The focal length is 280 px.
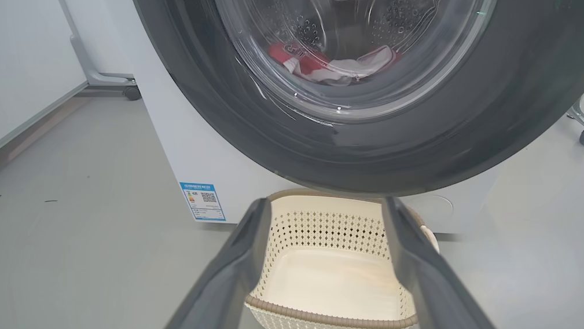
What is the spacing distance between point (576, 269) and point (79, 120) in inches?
52.58

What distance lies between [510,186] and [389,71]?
0.681 meters

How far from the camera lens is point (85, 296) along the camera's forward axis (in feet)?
1.532

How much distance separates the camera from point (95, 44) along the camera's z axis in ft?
3.263

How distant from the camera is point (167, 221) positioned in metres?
0.598

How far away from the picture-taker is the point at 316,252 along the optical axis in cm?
49.7

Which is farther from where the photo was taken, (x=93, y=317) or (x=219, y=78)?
(x=93, y=317)

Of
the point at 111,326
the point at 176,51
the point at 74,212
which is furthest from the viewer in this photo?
the point at 74,212

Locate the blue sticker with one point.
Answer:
(204,200)

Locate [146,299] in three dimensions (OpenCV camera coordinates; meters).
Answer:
(-0.233, 0.217, 0.470)

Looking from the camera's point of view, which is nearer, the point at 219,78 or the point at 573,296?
the point at 219,78

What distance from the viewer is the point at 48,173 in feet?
2.195

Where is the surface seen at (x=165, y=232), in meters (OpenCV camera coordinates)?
(-0.244, 0.133, 0.576)

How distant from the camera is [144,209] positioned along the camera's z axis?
613mm

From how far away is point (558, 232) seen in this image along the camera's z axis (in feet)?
2.089

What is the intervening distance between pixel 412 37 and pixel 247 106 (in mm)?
214

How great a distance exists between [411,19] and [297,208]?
31.4 cm

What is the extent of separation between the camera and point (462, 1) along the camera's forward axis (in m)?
0.287
